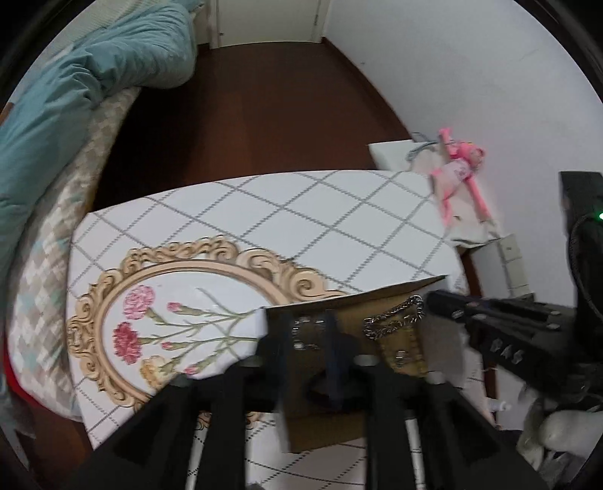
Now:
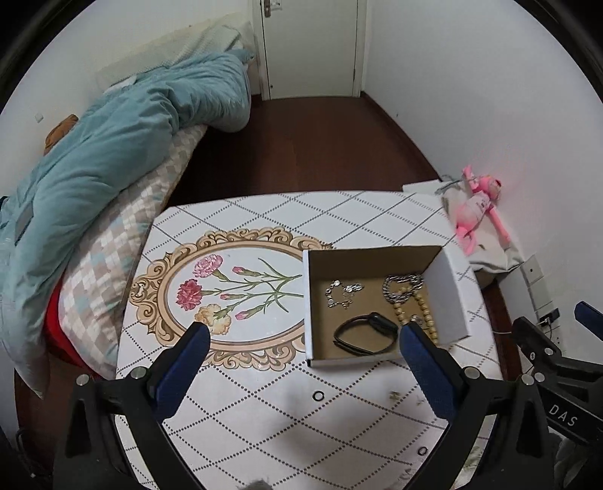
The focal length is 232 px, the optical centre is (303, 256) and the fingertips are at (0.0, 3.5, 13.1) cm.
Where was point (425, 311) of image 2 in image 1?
[414, 343]
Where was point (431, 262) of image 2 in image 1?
[427, 285]
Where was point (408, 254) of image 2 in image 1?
[402, 286]
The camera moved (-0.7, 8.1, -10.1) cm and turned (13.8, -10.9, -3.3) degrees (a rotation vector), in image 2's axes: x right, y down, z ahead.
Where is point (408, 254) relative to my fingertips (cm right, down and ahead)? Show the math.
In image 1: (402, 286)
Lens distortion: small
Without the rotation = (402, 286) rotated by (-13.8, 10.9, 3.3) degrees = (465, 362)
Disparity in y = 362 - 254 = 108 px
Pixels from centre = 362 - 256 = 106 px
Depth = (focal length * move down - pixels from centre * move ahead) / disparity = (232 * 8.1 - 106 * (-10.1)) / 108 = (1879.2 - (-1070.6)) / 108 = 2949.8 / 108 = 27.3 cm
Right of the camera: about 13.4 cm
Down from the camera: about -0.2 cm
From the fingertips = (right, down, depth) - fingertips = (13.4, -0.2, 27.3) - (0.0, 3.5, 13.1) = (13.4, -3.7, 14.2) cm
Between the fingers? no
